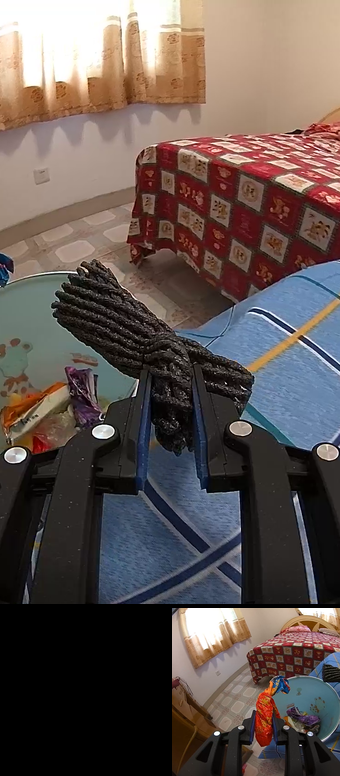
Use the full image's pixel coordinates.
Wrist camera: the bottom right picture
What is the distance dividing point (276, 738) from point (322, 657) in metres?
0.745

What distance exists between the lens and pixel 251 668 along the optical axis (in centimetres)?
105.3

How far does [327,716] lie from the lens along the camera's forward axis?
175 mm

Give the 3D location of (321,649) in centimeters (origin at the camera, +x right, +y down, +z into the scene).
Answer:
(52.0, -36.0, 41.3)

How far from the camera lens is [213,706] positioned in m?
1.307

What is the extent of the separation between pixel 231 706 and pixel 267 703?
1.118 metres

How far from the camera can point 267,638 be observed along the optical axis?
234.2 centimetres

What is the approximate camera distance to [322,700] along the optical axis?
20.7 centimetres

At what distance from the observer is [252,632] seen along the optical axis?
1.786 meters

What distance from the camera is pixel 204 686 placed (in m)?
1.235

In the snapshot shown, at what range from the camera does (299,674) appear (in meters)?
0.728

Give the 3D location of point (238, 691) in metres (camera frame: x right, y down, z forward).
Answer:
(-0.304, -0.006, 1.353)

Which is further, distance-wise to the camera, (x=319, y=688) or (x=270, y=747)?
(x=270, y=747)

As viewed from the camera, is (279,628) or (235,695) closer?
(235,695)

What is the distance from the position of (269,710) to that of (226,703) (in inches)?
49.30

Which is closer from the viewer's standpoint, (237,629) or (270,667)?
(270,667)

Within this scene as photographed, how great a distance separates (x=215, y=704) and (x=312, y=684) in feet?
4.853
